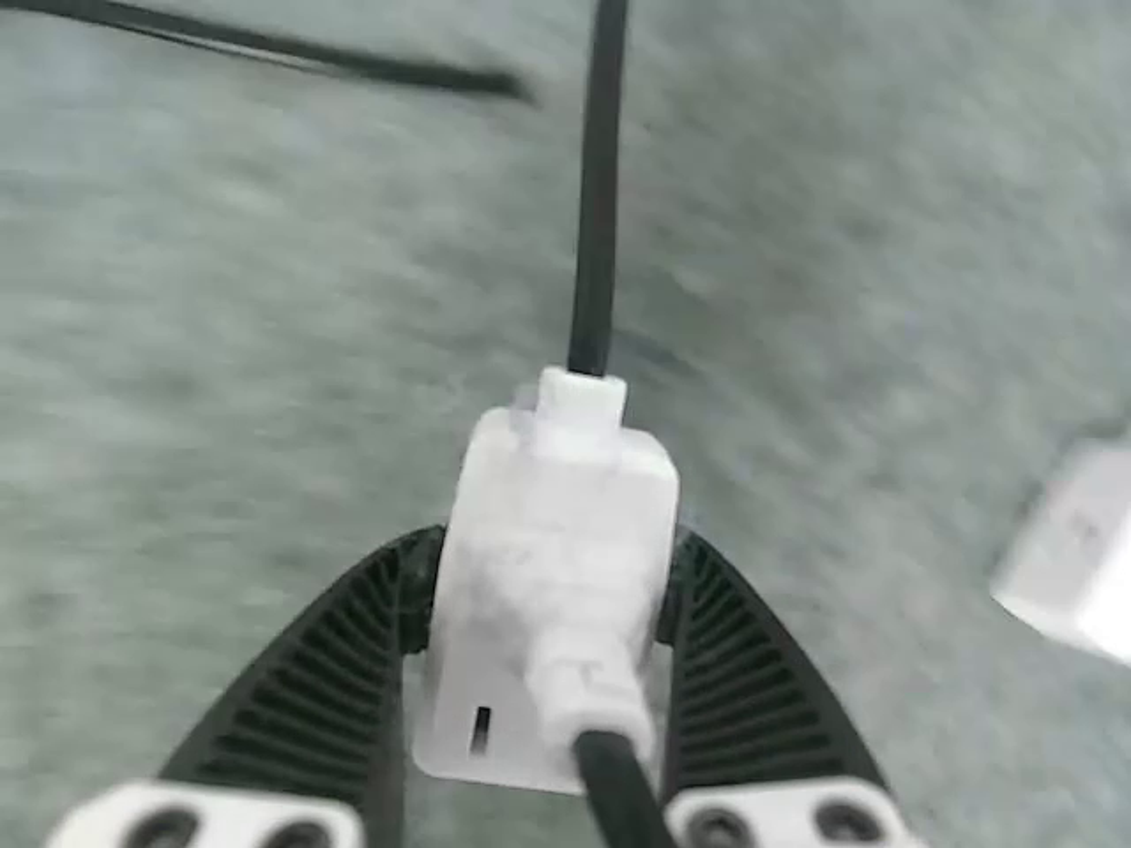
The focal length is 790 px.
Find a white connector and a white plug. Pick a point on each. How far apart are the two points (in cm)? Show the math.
White connector: at (555, 557), depth: about 11.4 cm
White plug: at (1066, 573), depth: about 19.3 cm
Difference across the image: about 12.1 cm
Depth difference = 19.3 - 11.4 = 7.9 cm
Straight-line distance = sqrt(difference across the image^2 + depth difference^2) = sqrt(12.1^2 + 7.9^2) = 14.5 cm
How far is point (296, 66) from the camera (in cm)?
17.7
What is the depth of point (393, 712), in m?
0.091
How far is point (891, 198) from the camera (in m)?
0.197
